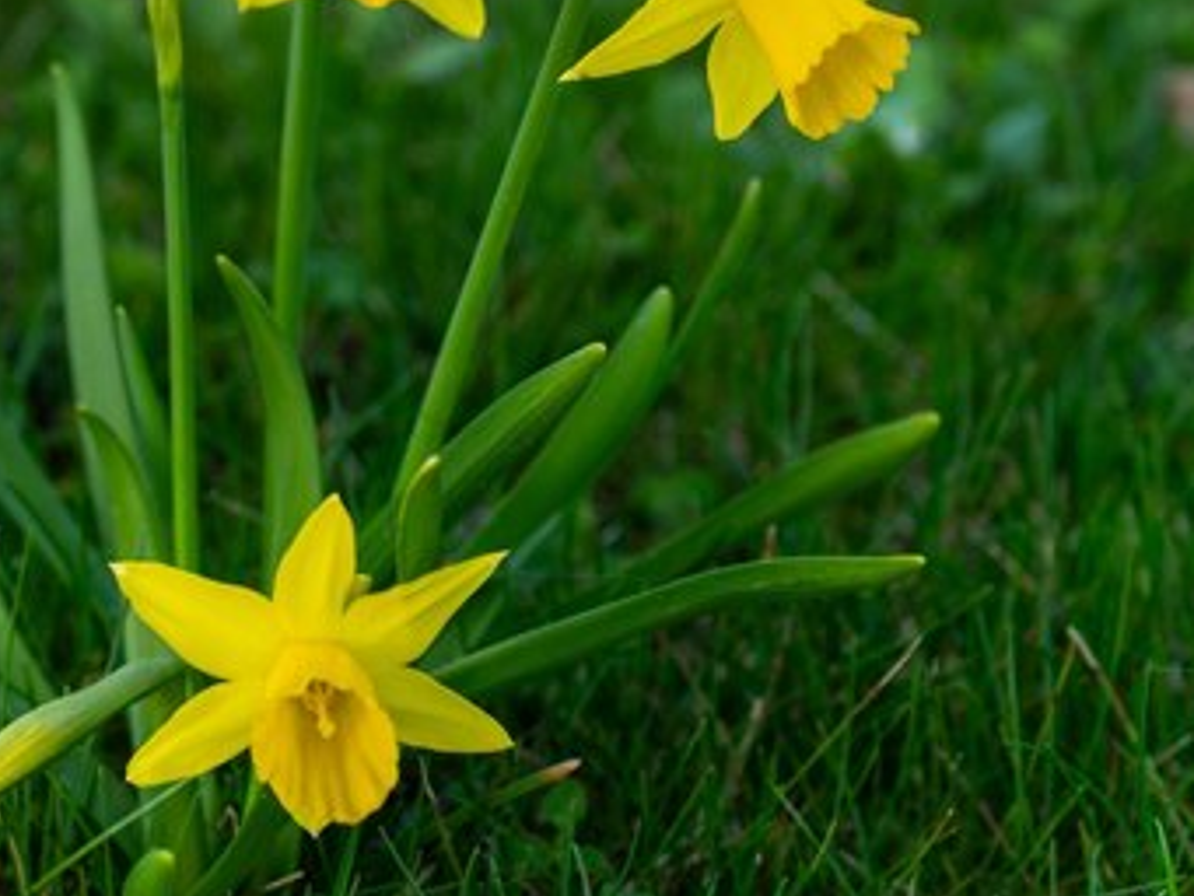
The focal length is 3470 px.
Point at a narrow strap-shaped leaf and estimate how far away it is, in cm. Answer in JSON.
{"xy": [89, 299], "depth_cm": 65.4}
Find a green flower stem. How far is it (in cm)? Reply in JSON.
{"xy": [502, 215], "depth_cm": 54.4}
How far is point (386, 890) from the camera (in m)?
0.594
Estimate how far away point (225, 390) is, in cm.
76.7
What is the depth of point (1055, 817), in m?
0.610
